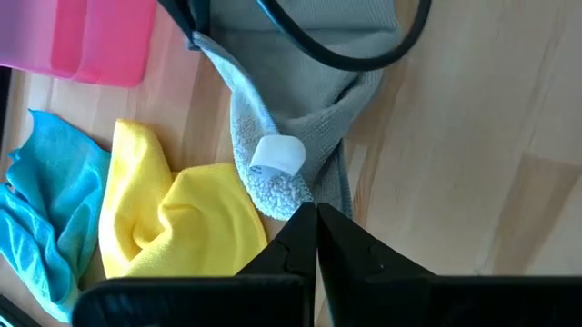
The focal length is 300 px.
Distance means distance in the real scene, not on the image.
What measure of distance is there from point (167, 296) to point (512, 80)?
224 millimetres

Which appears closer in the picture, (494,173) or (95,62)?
(494,173)

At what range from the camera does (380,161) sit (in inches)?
8.42

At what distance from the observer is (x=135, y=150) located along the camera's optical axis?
0.911 feet

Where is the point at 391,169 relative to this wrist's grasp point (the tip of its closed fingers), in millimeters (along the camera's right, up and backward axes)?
(60, 17, -101)

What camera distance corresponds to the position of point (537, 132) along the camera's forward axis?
17.8 cm

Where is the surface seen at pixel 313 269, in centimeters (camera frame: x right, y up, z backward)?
(0.4, -2.2, -6.2)

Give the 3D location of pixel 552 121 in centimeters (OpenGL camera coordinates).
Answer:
(15.6, 2.7, -17.5)

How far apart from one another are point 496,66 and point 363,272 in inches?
7.54

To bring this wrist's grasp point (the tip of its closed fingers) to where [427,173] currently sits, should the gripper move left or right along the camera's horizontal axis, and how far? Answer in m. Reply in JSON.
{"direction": "right", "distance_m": 0.083}

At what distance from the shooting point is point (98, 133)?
332 millimetres

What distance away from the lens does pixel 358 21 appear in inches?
7.97

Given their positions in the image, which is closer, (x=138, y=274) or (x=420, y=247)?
(x=420, y=247)

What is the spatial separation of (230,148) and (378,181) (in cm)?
13.0

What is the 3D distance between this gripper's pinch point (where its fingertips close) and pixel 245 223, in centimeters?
14.2

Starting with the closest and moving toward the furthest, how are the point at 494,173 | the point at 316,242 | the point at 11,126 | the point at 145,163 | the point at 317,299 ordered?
the point at 316,242, the point at 494,173, the point at 317,299, the point at 145,163, the point at 11,126

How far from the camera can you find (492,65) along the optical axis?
18.7cm

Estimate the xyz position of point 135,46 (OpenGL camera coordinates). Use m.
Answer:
(-0.155, 0.118, -0.288)

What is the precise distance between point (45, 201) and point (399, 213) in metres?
0.402

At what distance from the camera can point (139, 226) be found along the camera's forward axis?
0.257 metres

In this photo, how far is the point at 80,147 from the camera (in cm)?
33.7

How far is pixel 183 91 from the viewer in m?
0.283

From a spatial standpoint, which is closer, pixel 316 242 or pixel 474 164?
pixel 316 242

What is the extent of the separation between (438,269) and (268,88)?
0.584ft

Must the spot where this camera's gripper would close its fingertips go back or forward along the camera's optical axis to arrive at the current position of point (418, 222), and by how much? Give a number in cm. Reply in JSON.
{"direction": "forward", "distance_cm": 9.4}

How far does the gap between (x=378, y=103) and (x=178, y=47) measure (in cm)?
20.1

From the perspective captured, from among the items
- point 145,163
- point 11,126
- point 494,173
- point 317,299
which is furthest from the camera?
point 11,126
